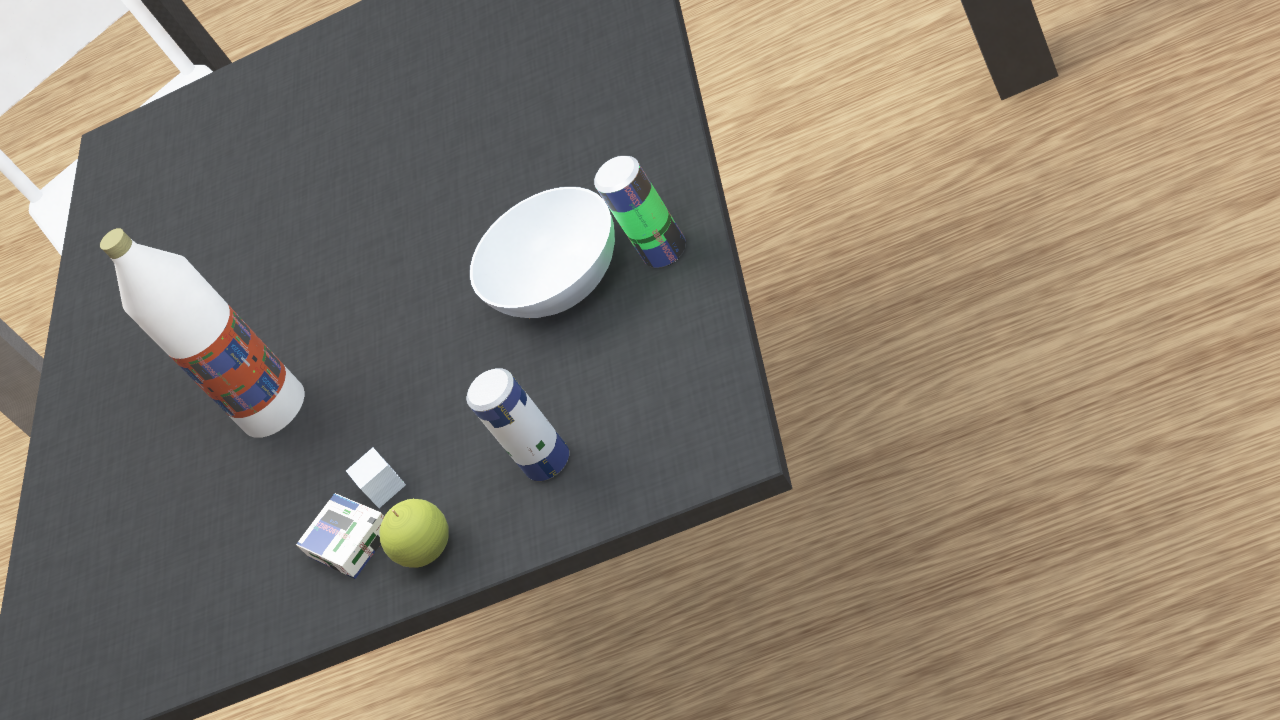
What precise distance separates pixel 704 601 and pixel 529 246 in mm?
835

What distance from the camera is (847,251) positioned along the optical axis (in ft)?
9.939

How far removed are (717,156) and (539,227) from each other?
1313 millimetres

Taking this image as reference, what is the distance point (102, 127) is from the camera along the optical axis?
2730 mm

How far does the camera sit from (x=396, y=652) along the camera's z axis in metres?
2.904

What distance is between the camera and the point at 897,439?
2730 millimetres

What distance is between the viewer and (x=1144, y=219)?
279.0 centimetres

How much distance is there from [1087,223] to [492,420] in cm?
140.0

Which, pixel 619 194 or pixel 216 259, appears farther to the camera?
pixel 216 259

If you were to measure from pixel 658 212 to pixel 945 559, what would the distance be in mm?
881

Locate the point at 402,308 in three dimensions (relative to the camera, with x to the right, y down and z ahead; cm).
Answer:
(-28.6, -6.2, 213.1)

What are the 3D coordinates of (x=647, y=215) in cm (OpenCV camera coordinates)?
(0.8, -15.6, 191.5)

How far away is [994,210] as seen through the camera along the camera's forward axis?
294.1cm

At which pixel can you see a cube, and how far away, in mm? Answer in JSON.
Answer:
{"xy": [375, 477], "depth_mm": 1909}

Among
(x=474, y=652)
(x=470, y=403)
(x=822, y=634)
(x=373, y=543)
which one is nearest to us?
(x=470, y=403)

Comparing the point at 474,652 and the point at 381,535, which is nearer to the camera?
the point at 381,535

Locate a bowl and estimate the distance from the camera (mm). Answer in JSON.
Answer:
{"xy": [544, 253], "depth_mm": 2066}

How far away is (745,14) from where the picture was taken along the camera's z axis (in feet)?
11.718

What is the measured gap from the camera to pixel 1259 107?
283.1 cm
